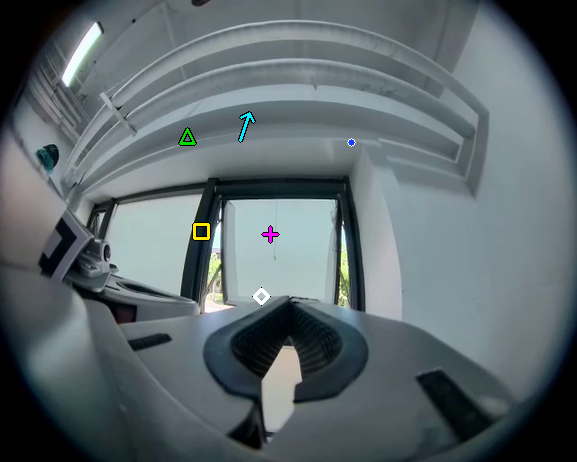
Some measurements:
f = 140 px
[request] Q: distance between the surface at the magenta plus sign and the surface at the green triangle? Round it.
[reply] 35 in
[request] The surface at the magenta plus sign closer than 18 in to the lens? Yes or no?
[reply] No
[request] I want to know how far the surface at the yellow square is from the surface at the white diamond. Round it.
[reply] 24 in
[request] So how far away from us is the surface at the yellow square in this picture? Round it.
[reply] 29 in
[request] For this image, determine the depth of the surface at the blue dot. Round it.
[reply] 24 in
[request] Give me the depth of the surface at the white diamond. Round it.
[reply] 36 in
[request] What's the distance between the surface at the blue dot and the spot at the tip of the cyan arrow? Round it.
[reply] 23 in
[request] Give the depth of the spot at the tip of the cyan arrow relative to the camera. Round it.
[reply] 25 in
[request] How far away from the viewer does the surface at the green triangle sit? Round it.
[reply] 27 in
